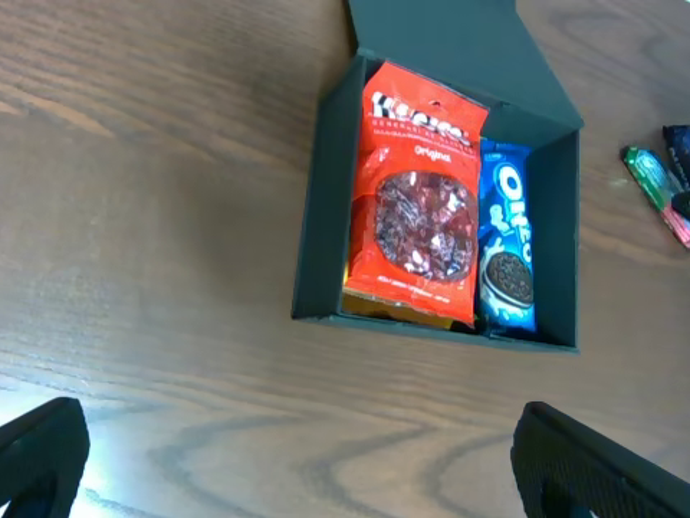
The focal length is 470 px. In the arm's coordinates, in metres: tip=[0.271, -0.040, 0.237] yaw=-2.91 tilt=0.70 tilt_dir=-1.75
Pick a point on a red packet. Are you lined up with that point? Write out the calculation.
Red packet: at (420, 194)
Spot straight below the gripper: (178, 365)
Gap right in the picture ≈ 0.143 m
Gap up in the picture ≈ 0.114 m
Picture right, in the arm's axes = (cos(yaw), sin(yaw)) = (cos(-2.91), sin(-2.91)) = (-0.973, -0.230)
Picture up, in the arm's axes = (-sin(yaw), cos(yaw)) = (0.230, -0.973)
Move = gap right × picture right + gap up × picture up = 0.143 × (-0.973, -0.230) + 0.114 × (0.230, -0.973) = (-0.113, -0.144) m
Target = tip + move = (0.271, -0.040) + (-0.113, -0.144) = (0.158, -0.184) m
Distance to move = √((-0.113)² + (-0.144)²) = 0.183 m
Lined up (within 0.02 m)? 0.183 ≥ 0.02, so no
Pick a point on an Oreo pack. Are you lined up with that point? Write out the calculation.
Oreo pack: at (506, 248)
Spot straight below the gripper: (178, 365)
Gap right in the picture ≈ 0.246 m
Gap up in the picture ≈ 0.093 m
Picture right, in the arm's axes = (cos(yaw), sin(yaw)) = (cos(-2.91), sin(-2.91)) = (-0.973, -0.230)
Picture up, in the arm's axes = (-sin(yaw), cos(yaw)) = (0.230, -0.973)
Move = gap right × picture right + gap up × picture up = 0.246 × (-0.973, -0.230) + 0.093 × (0.230, -0.973) = (-0.218, -0.147) m
Target = tip + move = (0.271, -0.040) + (-0.218, -0.147) = (0.053, -0.187) m
Distance to move = √((-0.218)² + (-0.147)²) = 0.263 m
Lined up (within 0.02 m)? 0.263 ≥ 0.02, so no
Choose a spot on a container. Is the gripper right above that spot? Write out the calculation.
Container: at (319, 216)
Spot straight below the gripper: (178, 365)
Gap right in the picture ≈ 0.092 m
Gap up in the picture ≈ 0.109 m
Picture right, in the arm's axes = (cos(yaw), sin(yaw)) = (cos(-2.91), sin(-2.91)) = (-0.973, -0.230)
Picture up, in the arm's axes = (-sin(yaw), cos(yaw)) = (0.230, -0.973)
Move = gap right × picture right + gap up × picture up = 0.092 × (-0.973, -0.230) + 0.109 × (0.230, -0.973) = (-0.064, -0.127) m
Target = tip + move = (0.271, -0.040) + (-0.064, -0.127) = (0.207, -0.167) m
Distance to move = √((-0.064)² + (-0.127)²) = 0.142 m
Lined up (within 0.02 m)? 0.142 ≥ 0.02, so no
